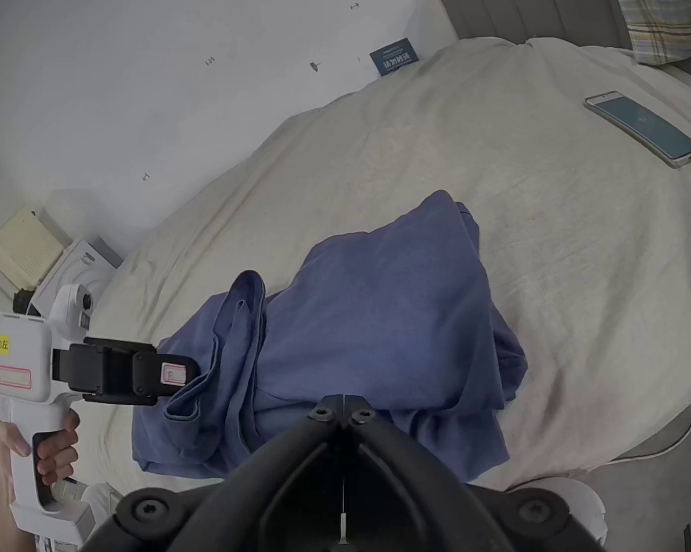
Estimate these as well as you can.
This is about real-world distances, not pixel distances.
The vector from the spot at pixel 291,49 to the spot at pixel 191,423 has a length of 1.23 m.
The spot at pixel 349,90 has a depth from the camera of 0.99 m.
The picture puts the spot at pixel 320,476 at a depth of 0.07 m.
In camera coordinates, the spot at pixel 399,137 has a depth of 0.39 m.
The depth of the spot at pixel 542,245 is 0.17 m.
